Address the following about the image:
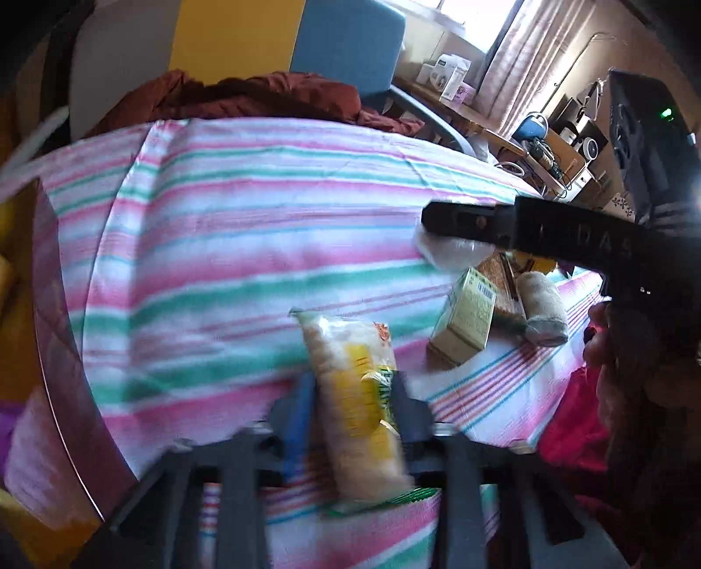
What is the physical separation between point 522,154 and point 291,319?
1332mm

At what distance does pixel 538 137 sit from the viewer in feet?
4.287

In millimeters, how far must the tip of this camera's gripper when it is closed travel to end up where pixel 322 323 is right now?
30

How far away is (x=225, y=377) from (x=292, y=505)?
7.4 centimetres

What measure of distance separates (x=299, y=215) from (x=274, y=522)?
0.211 metres

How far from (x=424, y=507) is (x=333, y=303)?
140 mm

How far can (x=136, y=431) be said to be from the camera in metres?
0.097

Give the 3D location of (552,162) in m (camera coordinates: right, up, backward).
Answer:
(1.309, 0.927, -1.167)

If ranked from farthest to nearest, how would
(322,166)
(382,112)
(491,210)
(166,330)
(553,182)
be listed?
(553,182), (382,112), (322,166), (166,330), (491,210)

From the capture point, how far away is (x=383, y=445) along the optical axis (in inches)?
3.83

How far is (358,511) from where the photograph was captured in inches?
4.26

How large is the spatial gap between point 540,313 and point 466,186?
25.5cm

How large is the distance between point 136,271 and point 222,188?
102mm

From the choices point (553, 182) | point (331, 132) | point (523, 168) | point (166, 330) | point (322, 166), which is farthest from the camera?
point (523, 168)

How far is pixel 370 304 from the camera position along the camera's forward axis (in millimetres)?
183

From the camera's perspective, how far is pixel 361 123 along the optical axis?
1.392ft

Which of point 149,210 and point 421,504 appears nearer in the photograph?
point 421,504

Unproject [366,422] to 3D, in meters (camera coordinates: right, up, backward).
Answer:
(0.007, -0.047, -0.102)

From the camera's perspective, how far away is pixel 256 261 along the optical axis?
6.73 inches

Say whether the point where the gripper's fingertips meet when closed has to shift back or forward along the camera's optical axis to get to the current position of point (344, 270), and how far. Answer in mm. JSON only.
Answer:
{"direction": "forward", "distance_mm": 61}

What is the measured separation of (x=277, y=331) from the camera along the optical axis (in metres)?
0.151

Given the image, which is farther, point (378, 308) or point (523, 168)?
point (523, 168)

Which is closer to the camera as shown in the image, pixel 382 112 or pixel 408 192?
pixel 408 192

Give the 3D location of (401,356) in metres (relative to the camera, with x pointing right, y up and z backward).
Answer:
(0.034, -0.032, -0.168)

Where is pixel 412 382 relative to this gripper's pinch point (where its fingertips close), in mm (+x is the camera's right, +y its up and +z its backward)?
(40, -13, -30)

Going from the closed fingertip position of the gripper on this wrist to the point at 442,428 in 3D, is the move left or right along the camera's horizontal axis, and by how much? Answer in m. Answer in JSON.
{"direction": "right", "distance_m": 0.032}

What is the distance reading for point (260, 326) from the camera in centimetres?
14.8
